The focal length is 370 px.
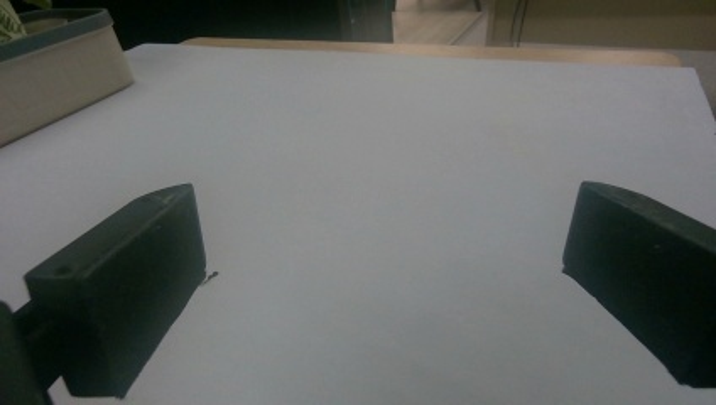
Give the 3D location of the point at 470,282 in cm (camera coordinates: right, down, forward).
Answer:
(5.8, 4.1, 18.9)

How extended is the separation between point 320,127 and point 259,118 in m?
0.071

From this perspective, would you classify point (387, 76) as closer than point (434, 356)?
No

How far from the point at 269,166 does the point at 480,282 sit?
0.603 feet

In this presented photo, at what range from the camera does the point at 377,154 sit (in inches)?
11.39

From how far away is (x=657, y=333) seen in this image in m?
0.067

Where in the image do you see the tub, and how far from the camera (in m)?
(58, 76), 0.417 m

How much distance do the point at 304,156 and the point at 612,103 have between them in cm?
26.1

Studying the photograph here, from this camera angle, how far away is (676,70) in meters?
0.339

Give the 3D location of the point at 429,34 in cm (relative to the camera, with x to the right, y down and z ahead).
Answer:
(53.6, -124.5, 271.3)

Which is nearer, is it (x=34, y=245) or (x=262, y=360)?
(x=262, y=360)

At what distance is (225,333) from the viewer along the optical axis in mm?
180

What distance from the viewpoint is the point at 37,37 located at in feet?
1.284

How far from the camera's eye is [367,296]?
0.189 metres

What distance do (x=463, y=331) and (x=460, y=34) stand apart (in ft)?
9.325

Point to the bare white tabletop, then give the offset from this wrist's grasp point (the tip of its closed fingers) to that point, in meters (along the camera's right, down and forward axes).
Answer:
(380, 152), offset (0.010, -0.046, 0.178)

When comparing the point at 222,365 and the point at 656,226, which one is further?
the point at 222,365

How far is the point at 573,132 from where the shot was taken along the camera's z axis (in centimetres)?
28.0

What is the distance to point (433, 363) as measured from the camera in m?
0.158
